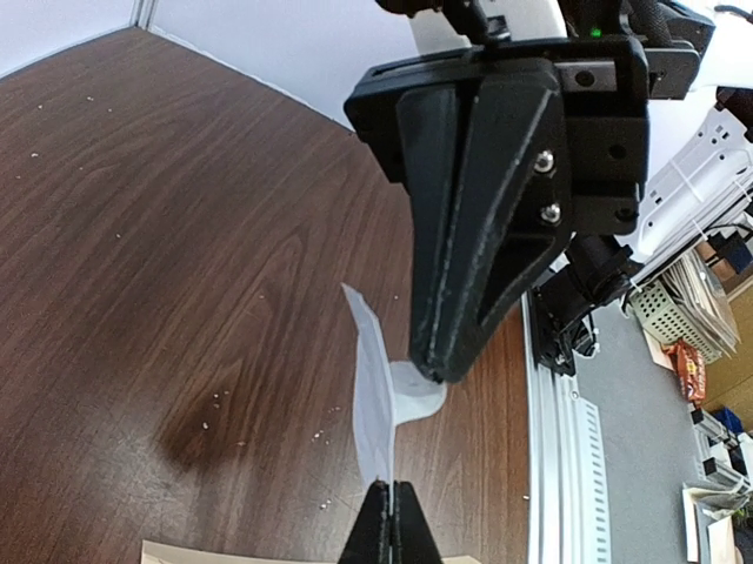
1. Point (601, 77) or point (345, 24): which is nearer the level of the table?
point (345, 24)
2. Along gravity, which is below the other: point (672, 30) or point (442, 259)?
point (442, 259)
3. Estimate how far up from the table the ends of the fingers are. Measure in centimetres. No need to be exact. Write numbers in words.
sixteen centimetres
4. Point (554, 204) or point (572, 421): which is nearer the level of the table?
point (572, 421)
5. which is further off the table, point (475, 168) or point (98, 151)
point (475, 168)
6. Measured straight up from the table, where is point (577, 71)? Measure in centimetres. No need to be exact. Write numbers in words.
twenty-five centimetres
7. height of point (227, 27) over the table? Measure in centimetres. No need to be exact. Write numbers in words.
four centimetres
